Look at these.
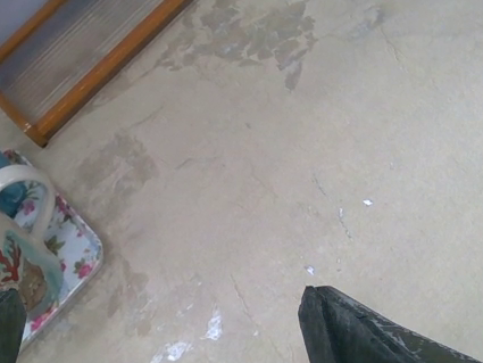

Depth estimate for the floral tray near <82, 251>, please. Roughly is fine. 45cm.
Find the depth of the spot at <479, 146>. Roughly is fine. 40cm.
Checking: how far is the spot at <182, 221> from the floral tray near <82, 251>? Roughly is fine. 10cm.
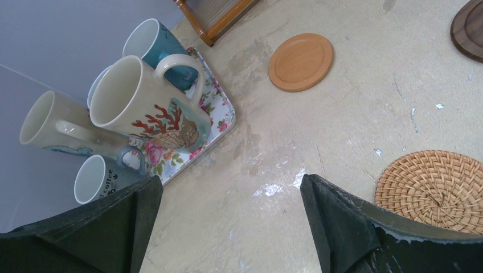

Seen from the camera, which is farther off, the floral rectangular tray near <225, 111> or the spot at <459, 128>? The floral rectangular tray near <225, 111>.
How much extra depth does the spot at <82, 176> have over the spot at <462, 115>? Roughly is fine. 13cm.
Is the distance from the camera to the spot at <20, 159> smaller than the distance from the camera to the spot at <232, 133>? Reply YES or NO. NO.
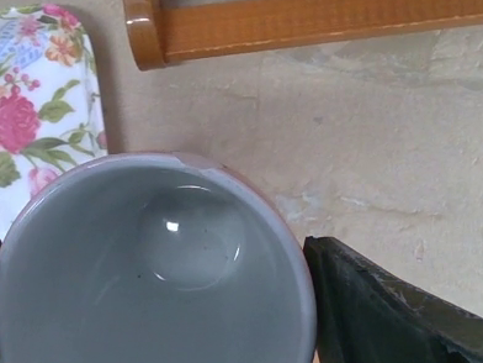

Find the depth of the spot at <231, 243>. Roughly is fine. 17cm.
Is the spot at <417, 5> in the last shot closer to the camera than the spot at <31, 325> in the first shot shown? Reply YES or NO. YES.
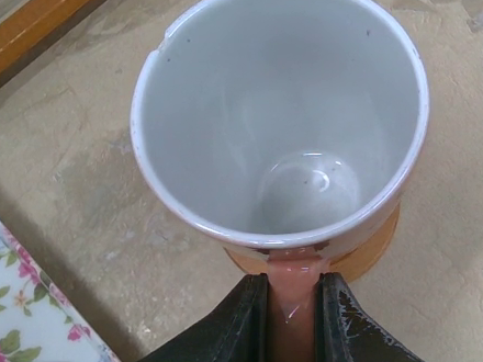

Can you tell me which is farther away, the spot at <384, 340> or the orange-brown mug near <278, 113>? The orange-brown mug near <278, 113>.
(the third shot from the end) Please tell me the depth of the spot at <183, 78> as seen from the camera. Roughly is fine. 40cm.
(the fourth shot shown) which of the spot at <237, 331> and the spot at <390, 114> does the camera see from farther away The spot at <390, 114>.
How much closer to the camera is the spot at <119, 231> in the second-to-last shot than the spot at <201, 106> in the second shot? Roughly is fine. 24cm.
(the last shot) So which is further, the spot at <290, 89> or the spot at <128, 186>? The spot at <128, 186>.
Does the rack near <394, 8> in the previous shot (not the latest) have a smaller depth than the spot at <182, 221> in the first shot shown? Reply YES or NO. YES.
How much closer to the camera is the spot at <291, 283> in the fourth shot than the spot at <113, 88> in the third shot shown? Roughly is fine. 10cm.
